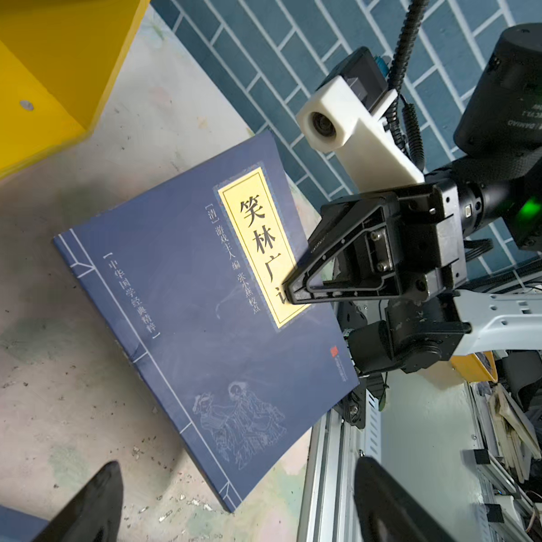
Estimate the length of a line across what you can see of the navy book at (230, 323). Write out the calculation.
Actual size ≈ 18.0 cm
Opposite edges: (161, 184), (291, 444)
Apparent size = sqrt((291 - 161)^2 + (444 - 184)^2) = 291 px
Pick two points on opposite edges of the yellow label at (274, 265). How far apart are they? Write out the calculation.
Actual size ≈ 9.1 cm
Opposite edges: (239, 178), (295, 316)
Apparent size = sqrt((295 - 239)^2 + (316 - 178)^2) = 149 px
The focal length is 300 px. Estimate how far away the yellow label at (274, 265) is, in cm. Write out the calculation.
Depth = focal length * actual size / apparent size = 300 * 9.1 / 149 = 18.3 cm
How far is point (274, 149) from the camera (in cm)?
18.5
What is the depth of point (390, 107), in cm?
18.5
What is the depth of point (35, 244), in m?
0.23
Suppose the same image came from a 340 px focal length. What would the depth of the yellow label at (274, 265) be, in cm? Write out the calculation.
Depth = focal length * actual size / apparent size = 340 * 9.1 / 149 = 20.8 cm
